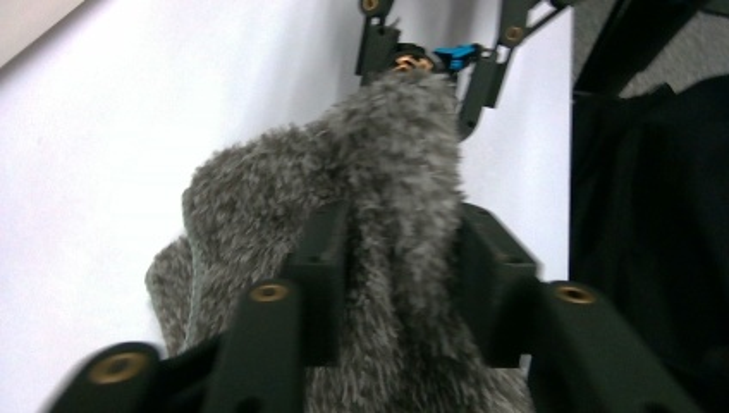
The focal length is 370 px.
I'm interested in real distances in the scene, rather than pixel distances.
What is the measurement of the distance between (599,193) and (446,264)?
24.9cm

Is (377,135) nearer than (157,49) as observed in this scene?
Yes

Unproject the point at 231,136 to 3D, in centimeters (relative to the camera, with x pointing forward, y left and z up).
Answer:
(20.3, 7.3, 3.8)

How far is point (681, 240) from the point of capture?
0.791ft

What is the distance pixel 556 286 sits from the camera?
7.1 cm

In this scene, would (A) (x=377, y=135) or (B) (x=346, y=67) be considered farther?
(B) (x=346, y=67)

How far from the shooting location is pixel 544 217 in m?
0.198

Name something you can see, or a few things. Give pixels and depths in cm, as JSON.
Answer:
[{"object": "grey fuzzy cloth", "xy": [379, 197], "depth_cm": 10.3}]

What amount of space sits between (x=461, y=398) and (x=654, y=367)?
1.96 inches

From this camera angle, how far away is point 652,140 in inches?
10.89

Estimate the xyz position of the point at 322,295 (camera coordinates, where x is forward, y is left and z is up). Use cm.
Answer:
(7.4, 0.8, -1.7)

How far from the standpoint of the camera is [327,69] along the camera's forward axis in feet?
0.704

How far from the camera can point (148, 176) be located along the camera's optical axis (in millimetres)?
196

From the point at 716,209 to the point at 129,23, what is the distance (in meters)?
0.377

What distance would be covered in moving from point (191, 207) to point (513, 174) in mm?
161

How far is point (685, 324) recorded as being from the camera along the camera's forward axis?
23.1cm

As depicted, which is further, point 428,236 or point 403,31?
point 403,31

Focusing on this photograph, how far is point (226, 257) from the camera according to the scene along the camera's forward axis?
14.0cm
